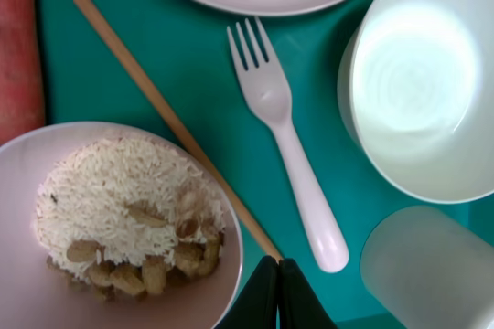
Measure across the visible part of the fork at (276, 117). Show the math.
Physical size ≈ 16.3 cm
Edge pixels: (239, 23), (338, 271)
Apparent size = sqrt((338 - 239)^2 + (271 - 23)^2) = 267 px
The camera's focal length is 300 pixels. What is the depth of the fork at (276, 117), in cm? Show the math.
Distance from the camera = focal length * physical size / apparent size = 300 * 16.3 / 267 = 18.3 cm
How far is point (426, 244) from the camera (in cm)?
17.3
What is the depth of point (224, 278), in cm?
15.2
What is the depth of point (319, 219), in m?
0.187
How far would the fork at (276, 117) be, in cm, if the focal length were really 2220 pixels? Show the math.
Distance from the camera = focal length * physical size / apparent size = 2220 * 16.3 / 267 = 135.5 cm
